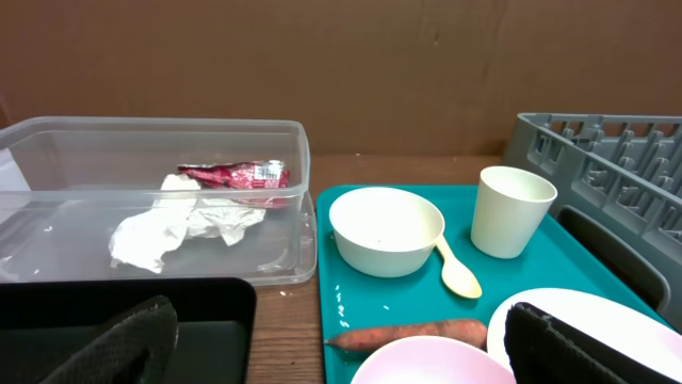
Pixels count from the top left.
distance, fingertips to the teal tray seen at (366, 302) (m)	0.24
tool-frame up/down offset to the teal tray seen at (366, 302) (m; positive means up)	-0.16
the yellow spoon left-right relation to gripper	right
